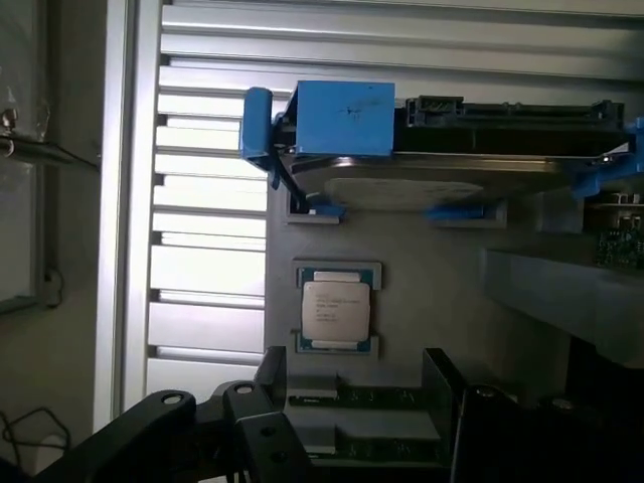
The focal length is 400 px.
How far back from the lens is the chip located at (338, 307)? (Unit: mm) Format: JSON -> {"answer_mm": 248}
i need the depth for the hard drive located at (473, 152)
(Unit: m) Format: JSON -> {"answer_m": 0.109}
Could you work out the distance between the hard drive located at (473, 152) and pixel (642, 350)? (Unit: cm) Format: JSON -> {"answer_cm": 8.4}
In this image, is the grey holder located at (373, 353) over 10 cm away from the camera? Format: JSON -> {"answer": true}
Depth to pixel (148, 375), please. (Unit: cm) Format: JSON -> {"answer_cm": 27.5}
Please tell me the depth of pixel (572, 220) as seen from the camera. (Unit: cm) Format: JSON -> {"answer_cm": 22.4}
